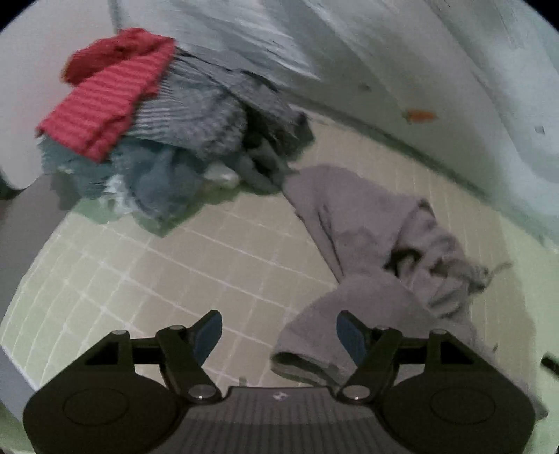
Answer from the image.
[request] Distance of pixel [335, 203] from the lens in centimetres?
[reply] 35 cm or so.
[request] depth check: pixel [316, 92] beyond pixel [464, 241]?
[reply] Yes
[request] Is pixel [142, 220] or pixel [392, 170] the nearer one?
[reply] Should be pixel [142, 220].
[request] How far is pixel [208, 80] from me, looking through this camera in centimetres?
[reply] Looks like 30 cm.
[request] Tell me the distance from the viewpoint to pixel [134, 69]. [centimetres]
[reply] Around 25 cm.
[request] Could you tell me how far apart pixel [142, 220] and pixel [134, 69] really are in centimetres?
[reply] The distance is about 22 cm.
